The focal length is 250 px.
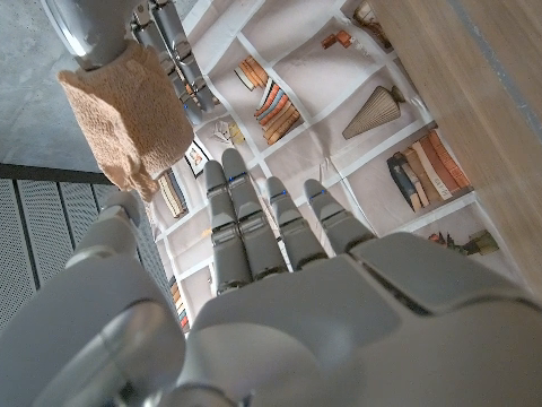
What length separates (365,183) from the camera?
0.63 meters

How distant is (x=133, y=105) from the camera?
152mm

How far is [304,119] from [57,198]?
1382 millimetres

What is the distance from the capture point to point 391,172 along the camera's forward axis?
609 millimetres

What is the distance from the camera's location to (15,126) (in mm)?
924

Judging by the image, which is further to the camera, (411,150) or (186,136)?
(411,150)

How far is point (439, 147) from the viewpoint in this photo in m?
0.59

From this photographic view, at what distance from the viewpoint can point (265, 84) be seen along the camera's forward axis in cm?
73.0

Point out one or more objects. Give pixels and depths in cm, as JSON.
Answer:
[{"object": "wrap", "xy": [128, 113], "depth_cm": 15.0}]

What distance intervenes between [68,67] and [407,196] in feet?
3.86

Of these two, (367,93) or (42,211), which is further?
(42,211)

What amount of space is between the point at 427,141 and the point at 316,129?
0.23 meters

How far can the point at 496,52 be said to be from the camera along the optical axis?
1.063 feet

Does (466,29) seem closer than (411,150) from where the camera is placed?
Yes

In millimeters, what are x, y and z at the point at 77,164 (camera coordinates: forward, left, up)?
(1334, 1149, 214)

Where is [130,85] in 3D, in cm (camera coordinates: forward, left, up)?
(14.7, 8.8, 6.8)

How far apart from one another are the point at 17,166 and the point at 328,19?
1518 millimetres

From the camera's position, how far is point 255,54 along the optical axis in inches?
29.52
